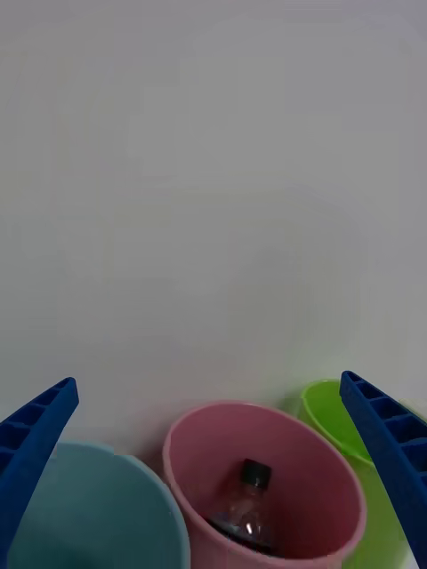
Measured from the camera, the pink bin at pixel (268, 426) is 36 centimetres away.
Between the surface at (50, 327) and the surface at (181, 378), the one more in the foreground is the surface at (50, 327).
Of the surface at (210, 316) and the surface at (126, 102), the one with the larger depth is the surface at (210, 316).
